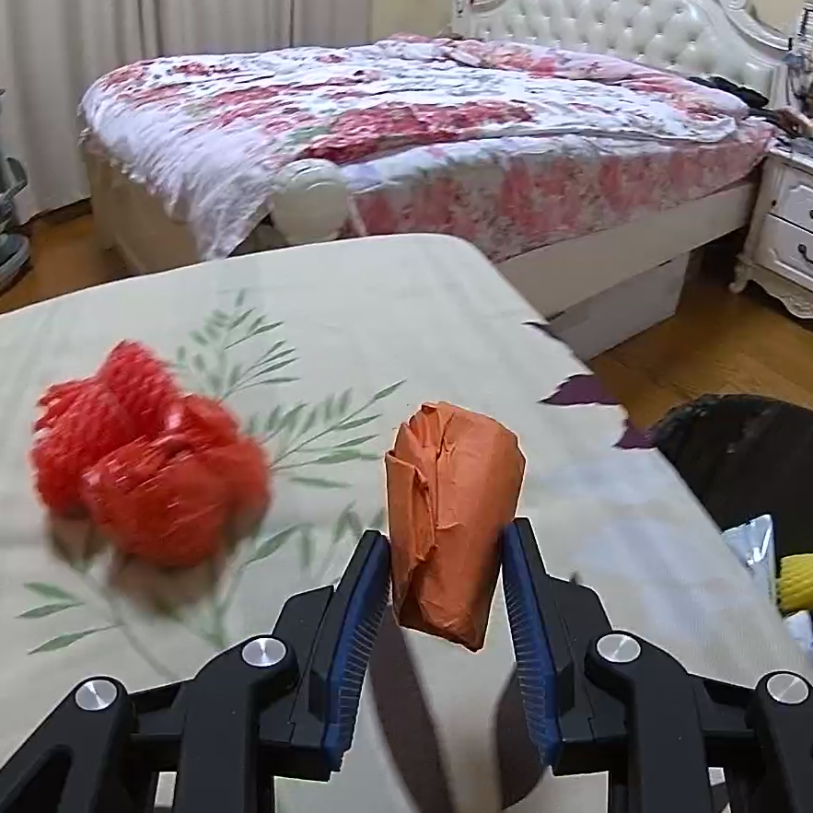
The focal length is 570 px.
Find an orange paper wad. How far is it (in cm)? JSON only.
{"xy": [454, 469], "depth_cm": 12.0}
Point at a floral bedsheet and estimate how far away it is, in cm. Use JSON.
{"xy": [510, 148], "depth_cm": 81.2}
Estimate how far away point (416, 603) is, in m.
0.109
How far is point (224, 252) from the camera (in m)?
0.631
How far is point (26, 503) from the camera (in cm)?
20.8
